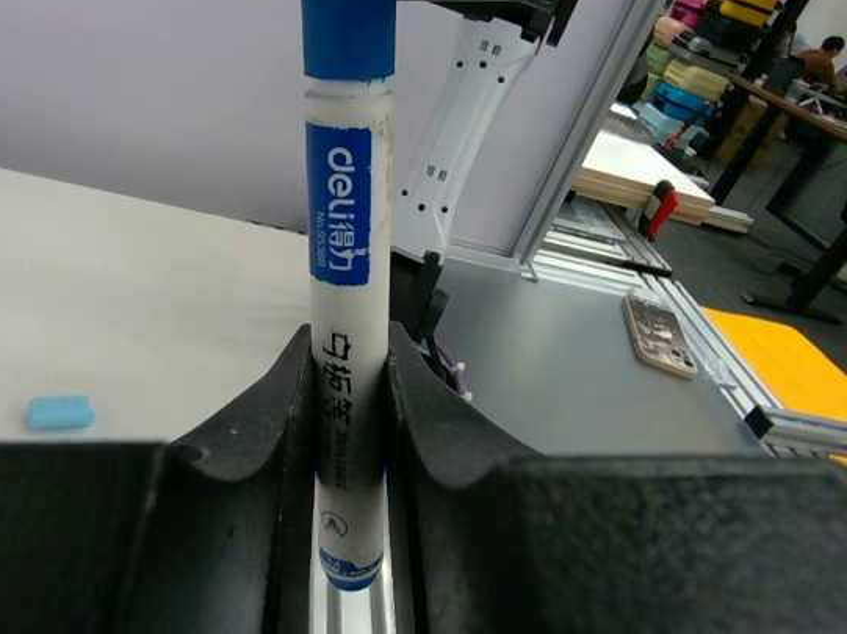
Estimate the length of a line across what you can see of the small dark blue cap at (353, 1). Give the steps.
Real span ≈ 1.4 cm
Endpoints: (302, 1), (395, 1)
Span in pixels = 395 − 302 = 93 px
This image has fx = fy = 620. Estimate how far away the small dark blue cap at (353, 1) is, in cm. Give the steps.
Distance from the camera = focal length × real span ÷ span in pixels = 620 × 1.4 ÷ 93 = 9.3 cm
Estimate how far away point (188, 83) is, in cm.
73.8
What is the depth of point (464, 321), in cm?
71.1
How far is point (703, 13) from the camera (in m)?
4.337
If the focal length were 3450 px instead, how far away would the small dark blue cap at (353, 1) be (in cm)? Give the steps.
Distance from the camera = focal length × real span ÷ span in pixels = 3450 × 1.4 ÷ 93 = 51.9 cm
